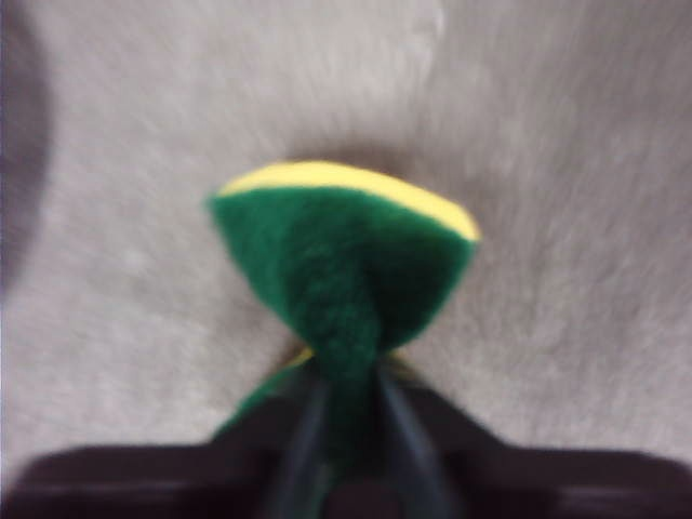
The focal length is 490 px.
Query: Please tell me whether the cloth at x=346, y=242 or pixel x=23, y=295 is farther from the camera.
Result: Pixel x=23, y=295
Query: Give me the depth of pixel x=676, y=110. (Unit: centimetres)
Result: 14.6 cm
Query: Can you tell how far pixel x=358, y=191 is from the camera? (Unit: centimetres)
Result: 12.5 cm
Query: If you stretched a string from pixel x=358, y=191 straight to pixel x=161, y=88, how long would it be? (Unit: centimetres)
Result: 8.2 cm
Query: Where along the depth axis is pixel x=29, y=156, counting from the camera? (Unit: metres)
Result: 0.164 m
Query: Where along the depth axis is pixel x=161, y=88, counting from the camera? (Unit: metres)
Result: 0.159 m
